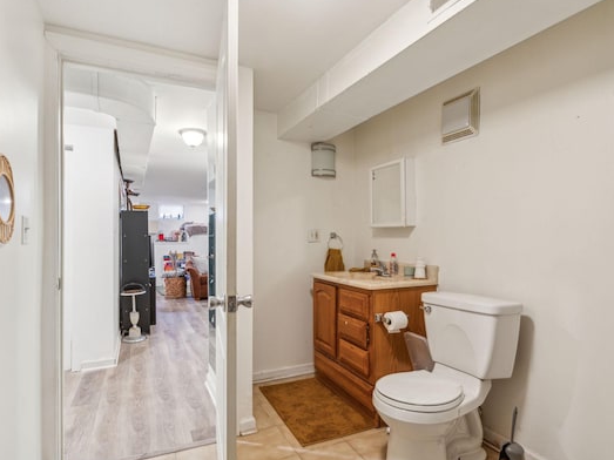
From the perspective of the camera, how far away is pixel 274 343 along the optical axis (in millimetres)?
2858

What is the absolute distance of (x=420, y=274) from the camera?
240cm

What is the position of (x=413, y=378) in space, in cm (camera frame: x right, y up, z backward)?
(55, -78, -178)

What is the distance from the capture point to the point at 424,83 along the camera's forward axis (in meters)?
1.99

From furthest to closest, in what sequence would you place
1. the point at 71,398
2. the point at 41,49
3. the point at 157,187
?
1. the point at 157,187
2. the point at 71,398
3. the point at 41,49

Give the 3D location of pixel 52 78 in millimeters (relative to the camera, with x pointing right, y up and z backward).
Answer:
(-1320, 786, -1658)

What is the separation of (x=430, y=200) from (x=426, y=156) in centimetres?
32

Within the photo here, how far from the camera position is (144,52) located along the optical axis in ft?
6.21

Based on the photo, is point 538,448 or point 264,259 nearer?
point 538,448

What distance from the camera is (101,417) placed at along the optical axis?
220cm

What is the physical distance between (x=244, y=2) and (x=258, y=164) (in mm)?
1343

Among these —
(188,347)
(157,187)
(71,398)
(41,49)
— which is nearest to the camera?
(41,49)

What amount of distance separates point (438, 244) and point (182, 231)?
8500mm

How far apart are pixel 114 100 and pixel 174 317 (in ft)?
12.8

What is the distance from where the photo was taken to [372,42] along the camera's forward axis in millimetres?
1855

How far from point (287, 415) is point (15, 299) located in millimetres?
1729

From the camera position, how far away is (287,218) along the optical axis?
294 cm

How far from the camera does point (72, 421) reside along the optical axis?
6.92 ft

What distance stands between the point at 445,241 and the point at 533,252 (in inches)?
21.8

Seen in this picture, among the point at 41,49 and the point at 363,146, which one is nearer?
the point at 41,49

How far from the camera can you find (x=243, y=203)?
212 centimetres

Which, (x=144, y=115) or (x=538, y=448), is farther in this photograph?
(x=144, y=115)

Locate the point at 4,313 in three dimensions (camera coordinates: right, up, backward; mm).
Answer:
(-1065, -295, -1105)
